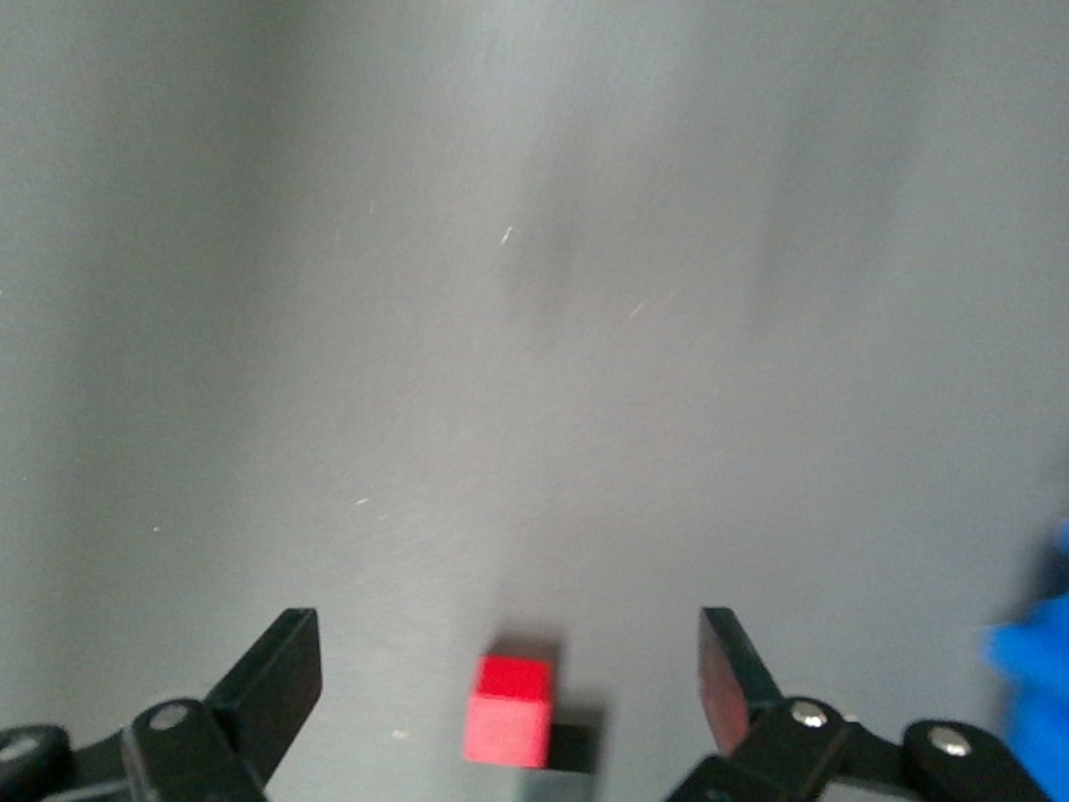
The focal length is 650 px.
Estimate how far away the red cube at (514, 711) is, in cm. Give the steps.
Real span ≈ 3.9 cm
Edges: (468, 706), (551, 716)
Span in the image = √((551 - 468)² + (716 - 706)²) = 84 px
Distance = focal length × real span / span in the image = 650 × 3.9 / 84 = 30.2 cm
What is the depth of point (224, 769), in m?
0.085
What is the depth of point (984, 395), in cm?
31.0
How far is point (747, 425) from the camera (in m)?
0.313
